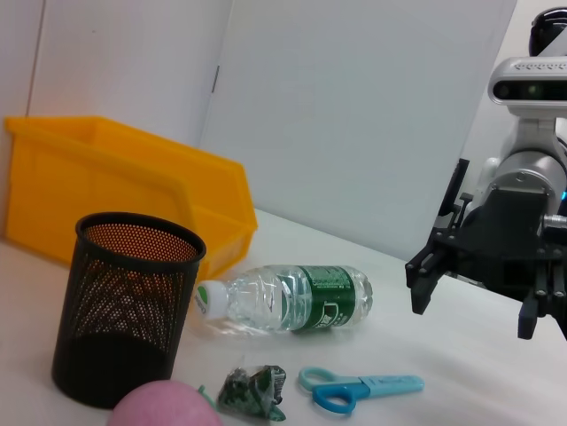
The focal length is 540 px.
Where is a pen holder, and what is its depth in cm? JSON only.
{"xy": [135, 266], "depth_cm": 31.5}
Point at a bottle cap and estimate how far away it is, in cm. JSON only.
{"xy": [211, 295], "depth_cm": 44.4}
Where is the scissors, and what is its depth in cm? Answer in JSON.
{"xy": [345, 388], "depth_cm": 42.4}
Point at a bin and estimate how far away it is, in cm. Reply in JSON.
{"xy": [77, 166], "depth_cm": 47.6}
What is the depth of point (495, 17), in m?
0.747
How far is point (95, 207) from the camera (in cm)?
48.1
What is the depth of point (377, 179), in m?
0.833
